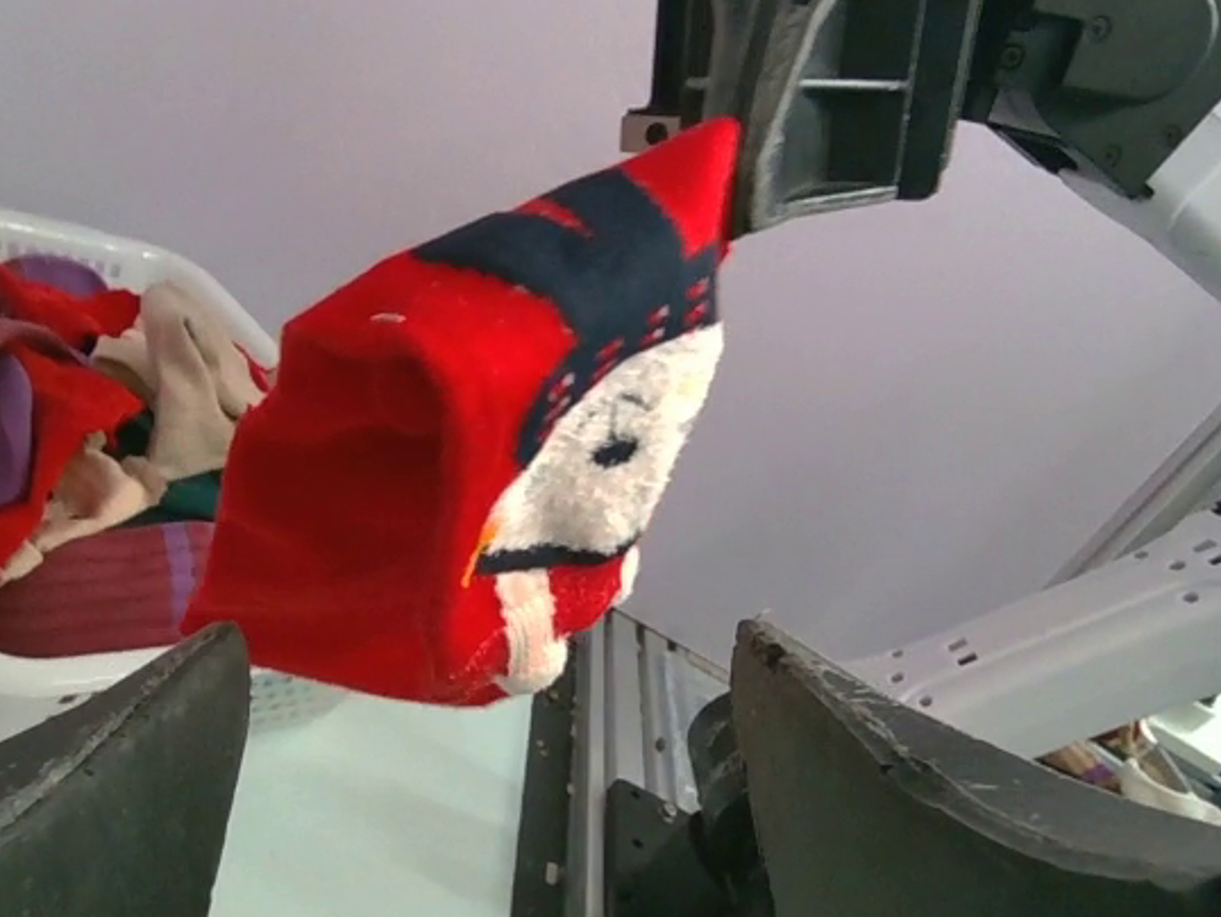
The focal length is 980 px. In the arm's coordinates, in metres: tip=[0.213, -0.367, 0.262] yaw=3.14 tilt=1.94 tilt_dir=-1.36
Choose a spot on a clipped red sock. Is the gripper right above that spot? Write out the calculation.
Clipped red sock: pixel (457, 443)
Where the gripper would land: (471, 670)
Gap right in the image ≈ -0.020 m
Gap up in the image ≈ -0.006 m (as if seen from straight overhead; perspective puts the point's pixel above the landing spot)
Image right, in the arm's axes = (cos(yaw), sin(yaw)) = (cos(3.14), sin(3.14)) = (-1.000, 0.002)
Image up, in the arm's axes = (-sin(yaw), cos(yaw)) = (-0.002, -1.000)
Move = gap right × image right + gap up × image up = -0.020 × (-1.000, 0.002) + (-0.006) × (-0.002, -1.000) = (0.020, 0.006) m
Goal = tip + move = (0.213, -0.367) + (0.020, 0.006) = (0.233, -0.361) m
Distance to move = √(0.020² + 0.006²) = 0.021 m
Lined up (within 0.02 m)? 0.021 ≥ 0.02, so no
